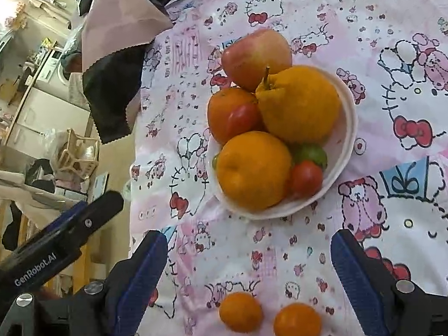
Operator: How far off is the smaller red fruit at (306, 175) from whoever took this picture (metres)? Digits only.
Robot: 0.240
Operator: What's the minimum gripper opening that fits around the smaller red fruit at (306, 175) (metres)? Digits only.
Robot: 0.030
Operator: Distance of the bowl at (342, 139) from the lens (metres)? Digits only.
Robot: 0.261
